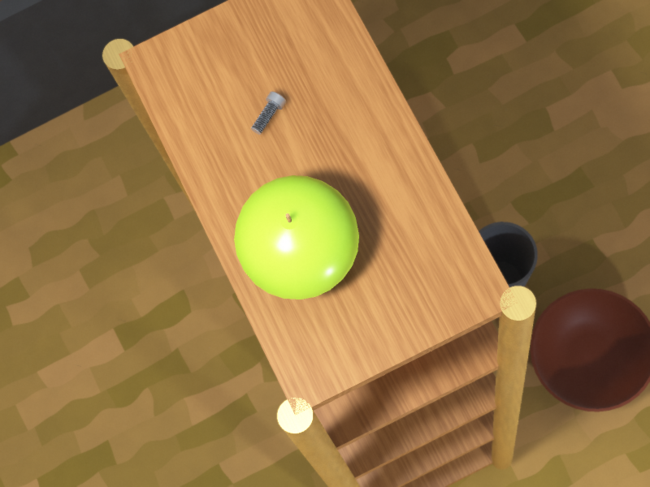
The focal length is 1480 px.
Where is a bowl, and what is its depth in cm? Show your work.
Pixel: (592, 350)
Edges: (590, 288), (590, 411)
Size in the image = 411 - 288 = 123 px
True size ≈ 12.7 cm
Depth = focal length * true size / size in the image = 1480 * 12.7 / 123 = 152.8 cm
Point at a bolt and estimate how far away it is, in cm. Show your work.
Pixel: (268, 111)
Edges: (254, 132), (280, 94)
Size in the image = sqrt((280 - 254)^2 + (132 - 94)^2) = 46 px
True size ≈ 2.9 cm
Depth = focal length * true size / size in the image = 1480 * 2.9 / 46 = 93.3 cm
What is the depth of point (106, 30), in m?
1.575
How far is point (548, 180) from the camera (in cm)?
161.6
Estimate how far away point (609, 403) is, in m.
1.514
